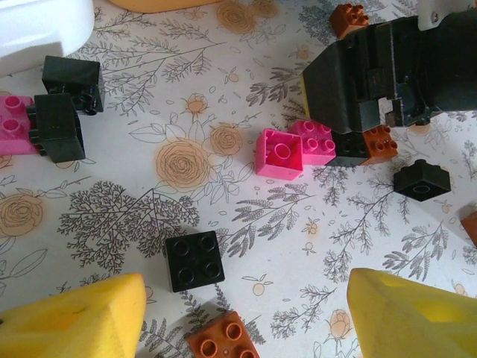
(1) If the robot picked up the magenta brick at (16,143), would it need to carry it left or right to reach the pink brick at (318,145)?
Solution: right
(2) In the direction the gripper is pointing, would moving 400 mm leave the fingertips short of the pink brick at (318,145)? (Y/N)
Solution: N.
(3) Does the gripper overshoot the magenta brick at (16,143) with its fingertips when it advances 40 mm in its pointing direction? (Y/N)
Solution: N.
